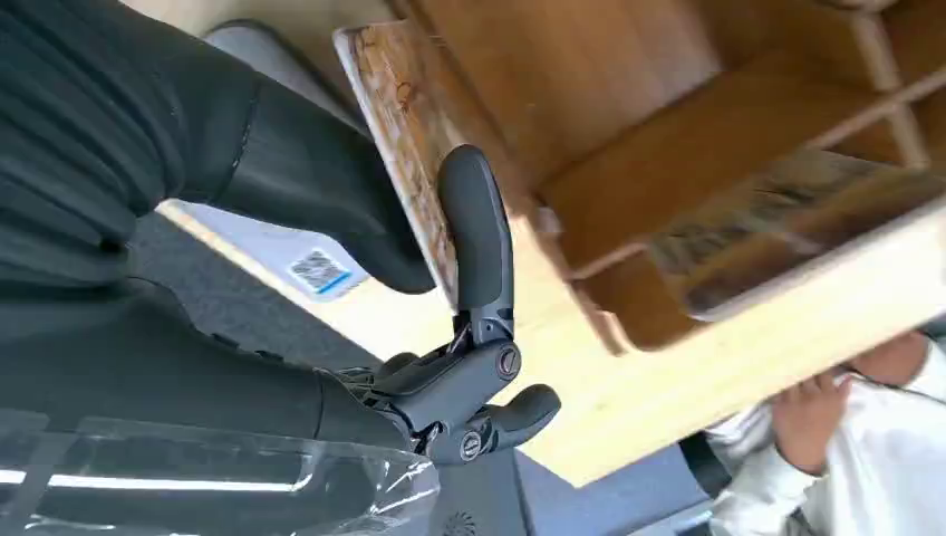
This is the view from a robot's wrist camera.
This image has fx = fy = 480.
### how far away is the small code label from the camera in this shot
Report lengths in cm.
The small code label sits about 25.1 centimeters away.

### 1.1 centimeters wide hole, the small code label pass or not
Nope.

